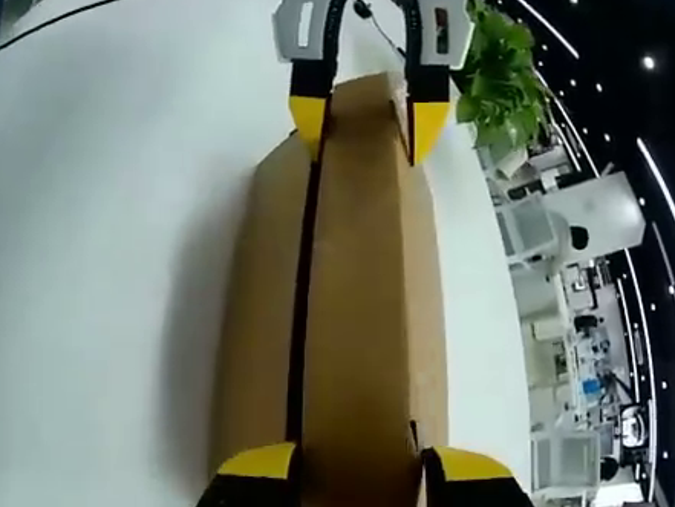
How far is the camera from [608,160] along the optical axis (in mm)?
3746

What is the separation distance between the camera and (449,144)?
818mm

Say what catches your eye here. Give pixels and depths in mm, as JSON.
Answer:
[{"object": "green plant", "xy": [504, 69], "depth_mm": 484}]

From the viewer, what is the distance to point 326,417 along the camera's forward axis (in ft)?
0.35

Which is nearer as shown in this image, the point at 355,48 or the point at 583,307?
the point at 355,48

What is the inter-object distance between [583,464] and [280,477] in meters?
2.21

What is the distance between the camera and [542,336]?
12.795 feet

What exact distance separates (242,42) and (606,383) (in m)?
5.77

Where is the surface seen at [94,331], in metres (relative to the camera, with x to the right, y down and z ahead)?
(-0.144, 0.039, 0.146)

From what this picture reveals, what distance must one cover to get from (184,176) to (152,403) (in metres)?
0.16

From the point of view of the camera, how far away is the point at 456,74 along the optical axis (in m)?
0.52

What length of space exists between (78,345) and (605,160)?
6.06 m

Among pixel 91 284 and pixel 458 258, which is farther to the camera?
pixel 458 258

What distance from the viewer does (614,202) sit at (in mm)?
3629

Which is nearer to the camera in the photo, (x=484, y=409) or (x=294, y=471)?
(x=294, y=471)

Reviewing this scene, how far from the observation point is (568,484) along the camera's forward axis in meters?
1.22

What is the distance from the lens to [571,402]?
1931mm

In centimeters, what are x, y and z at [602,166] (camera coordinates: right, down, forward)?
(430.4, -168.0, 389.7)
